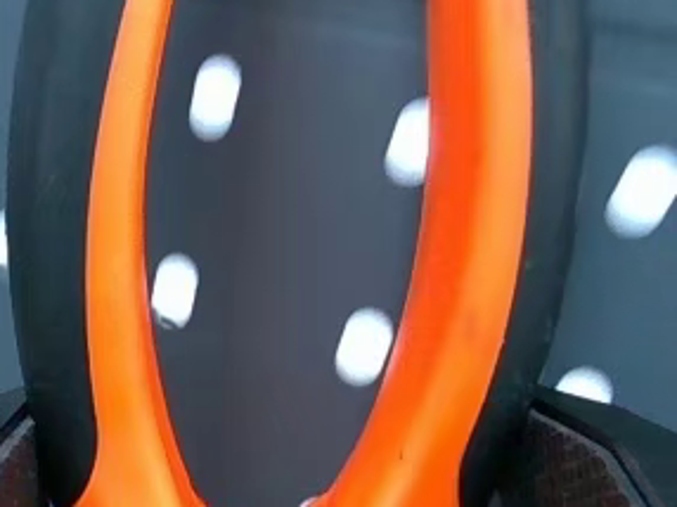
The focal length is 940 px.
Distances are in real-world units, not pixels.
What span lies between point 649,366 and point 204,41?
62 mm

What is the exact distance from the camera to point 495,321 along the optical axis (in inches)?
3.35

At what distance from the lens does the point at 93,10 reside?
77 millimetres

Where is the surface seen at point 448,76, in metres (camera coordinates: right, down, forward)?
(0.010, -0.016, 0.089)

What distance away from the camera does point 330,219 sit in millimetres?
112

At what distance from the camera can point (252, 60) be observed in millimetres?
111

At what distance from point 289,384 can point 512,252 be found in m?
0.040

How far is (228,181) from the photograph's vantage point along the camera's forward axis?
0.373ft

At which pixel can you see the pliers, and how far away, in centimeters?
[458, 280], 8.5 centimeters

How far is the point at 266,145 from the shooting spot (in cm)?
11.2

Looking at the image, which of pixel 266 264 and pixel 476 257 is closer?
pixel 476 257

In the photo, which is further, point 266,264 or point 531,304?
point 266,264

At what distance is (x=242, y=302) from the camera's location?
115 millimetres

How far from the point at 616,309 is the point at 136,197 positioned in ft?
0.181

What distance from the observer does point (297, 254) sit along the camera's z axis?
113 mm

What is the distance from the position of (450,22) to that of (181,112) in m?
0.039

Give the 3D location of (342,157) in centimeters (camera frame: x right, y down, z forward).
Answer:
(0.0, -1.1, 11.0)

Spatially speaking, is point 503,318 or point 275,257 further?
point 275,257
